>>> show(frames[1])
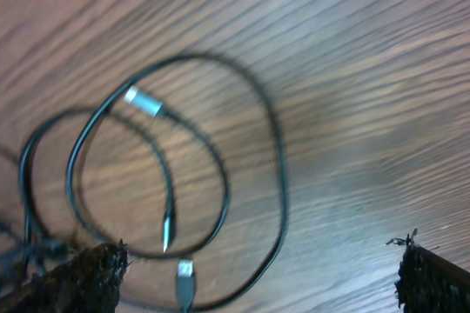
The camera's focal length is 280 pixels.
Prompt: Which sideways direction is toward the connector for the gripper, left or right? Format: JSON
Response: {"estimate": "left"}

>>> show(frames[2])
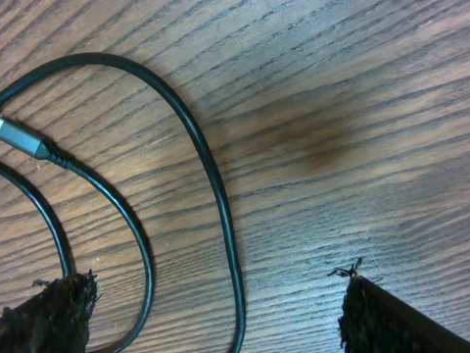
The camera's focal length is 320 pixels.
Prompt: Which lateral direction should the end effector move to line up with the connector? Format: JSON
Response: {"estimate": "left"}

